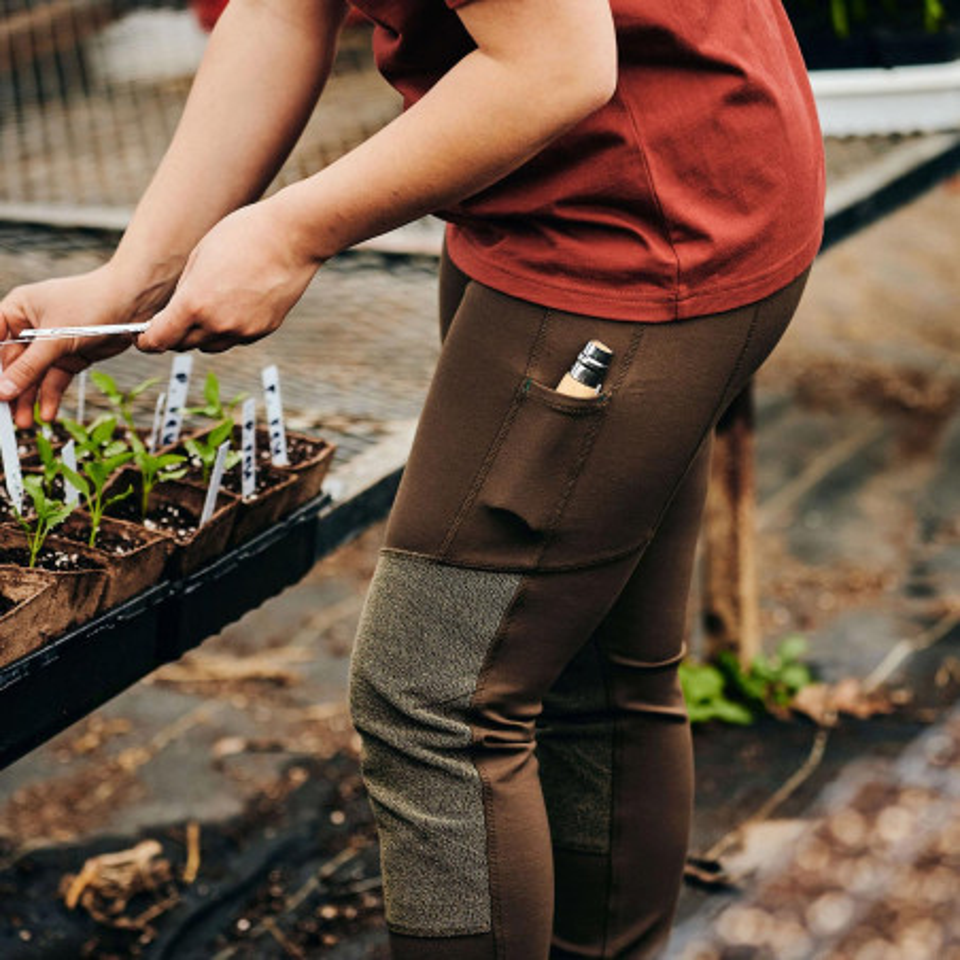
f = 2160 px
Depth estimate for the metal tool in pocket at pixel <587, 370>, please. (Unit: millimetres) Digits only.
1545

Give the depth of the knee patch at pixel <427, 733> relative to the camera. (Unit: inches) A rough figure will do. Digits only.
64

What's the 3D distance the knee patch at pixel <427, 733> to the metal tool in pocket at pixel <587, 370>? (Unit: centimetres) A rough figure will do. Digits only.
30

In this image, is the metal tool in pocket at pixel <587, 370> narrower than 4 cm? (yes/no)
yes

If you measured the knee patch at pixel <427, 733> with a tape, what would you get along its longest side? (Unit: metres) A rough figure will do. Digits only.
0.28

